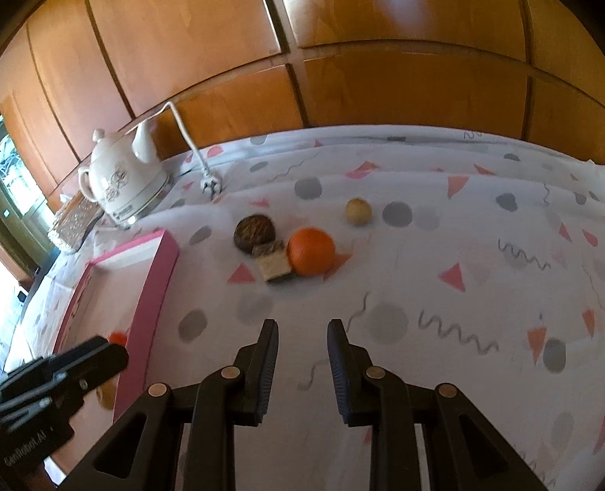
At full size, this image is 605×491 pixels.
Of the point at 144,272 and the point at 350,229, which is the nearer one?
the point at 350,229

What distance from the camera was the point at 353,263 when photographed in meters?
0.201

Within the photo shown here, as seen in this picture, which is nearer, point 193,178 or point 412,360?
point 412,360

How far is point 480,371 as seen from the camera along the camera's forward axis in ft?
0.371

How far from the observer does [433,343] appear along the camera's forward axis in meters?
0.138

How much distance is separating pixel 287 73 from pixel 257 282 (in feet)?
1.037

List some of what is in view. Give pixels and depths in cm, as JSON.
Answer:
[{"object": "orange", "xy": [310, 251], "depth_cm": 18.2}, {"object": "counter", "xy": [446, 286], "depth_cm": 16.6}]

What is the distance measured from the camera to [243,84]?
33.1cm

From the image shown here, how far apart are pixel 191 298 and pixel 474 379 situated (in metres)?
0.240

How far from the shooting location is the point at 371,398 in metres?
0.066

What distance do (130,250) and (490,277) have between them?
39.8 centimetres

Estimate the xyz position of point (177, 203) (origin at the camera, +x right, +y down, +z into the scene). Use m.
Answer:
(-0.202, -0.071, 0.353)

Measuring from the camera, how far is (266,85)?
0.328 meters

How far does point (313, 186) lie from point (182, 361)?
0.214 meters

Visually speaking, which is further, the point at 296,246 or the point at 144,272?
the point at 144,272

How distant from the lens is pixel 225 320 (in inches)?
7.25

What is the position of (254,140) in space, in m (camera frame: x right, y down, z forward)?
(-0.078, -0.174, 0.368)

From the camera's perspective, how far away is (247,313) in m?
0.185
